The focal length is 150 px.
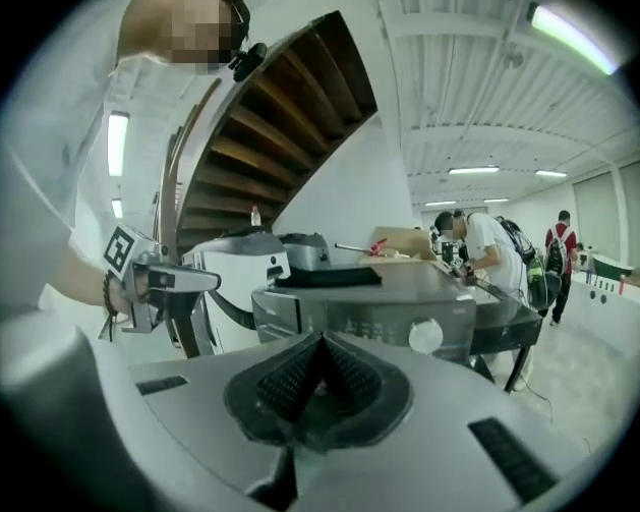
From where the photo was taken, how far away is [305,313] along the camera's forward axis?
1.212 feet

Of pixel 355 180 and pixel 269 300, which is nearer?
pixel 269 300

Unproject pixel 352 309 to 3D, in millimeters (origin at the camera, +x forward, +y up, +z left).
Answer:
(315, -115, -69)

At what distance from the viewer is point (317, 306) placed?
0.353m

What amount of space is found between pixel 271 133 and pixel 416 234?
1683mm

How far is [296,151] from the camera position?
56.04 inches

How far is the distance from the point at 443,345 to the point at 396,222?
159.7cm

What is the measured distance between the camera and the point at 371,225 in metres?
1.683

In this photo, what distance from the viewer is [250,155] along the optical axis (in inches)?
46.54

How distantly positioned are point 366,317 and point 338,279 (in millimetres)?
202

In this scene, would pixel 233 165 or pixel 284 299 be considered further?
pixel 233 165

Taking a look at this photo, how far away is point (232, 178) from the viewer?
126.0cm

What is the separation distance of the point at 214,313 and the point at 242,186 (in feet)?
3.952

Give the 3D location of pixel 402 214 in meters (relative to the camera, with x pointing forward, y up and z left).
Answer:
(1.578, 0.470, -0.922)

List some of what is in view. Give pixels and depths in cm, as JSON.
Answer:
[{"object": "grey machine", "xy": [372, 306], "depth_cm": 29.7}, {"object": "white dial", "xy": [424, 335], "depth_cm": 23.8}]

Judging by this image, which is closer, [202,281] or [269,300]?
[202,281]

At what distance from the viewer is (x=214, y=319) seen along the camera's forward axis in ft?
2.399

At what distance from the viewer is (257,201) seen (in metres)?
1.809
